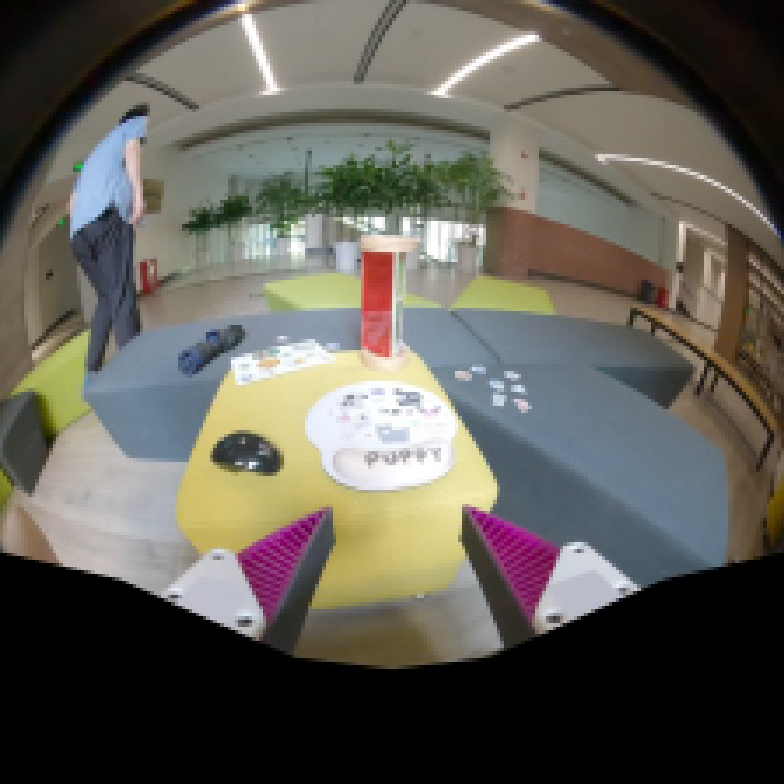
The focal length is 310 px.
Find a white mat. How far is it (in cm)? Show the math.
Position in the image: (379, 432)
Opposite edges: (309, 437), (453, 437)
Apparent span = 453 − 309 = 144 px
Real span ≈ 19.8 cm
Depth = focal length × real span ÷ apparent span = 310 × 19.8 ÷ 144 = 42.6 cm
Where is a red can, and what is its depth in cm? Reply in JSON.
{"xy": [379, 299], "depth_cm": 53.2}
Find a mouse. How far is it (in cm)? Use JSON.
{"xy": [246, 453], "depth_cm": 34.6}
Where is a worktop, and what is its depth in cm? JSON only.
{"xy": [274, 502], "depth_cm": 31.5}
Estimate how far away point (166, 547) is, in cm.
58.6
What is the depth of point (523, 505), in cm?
54.9
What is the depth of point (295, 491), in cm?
33.2
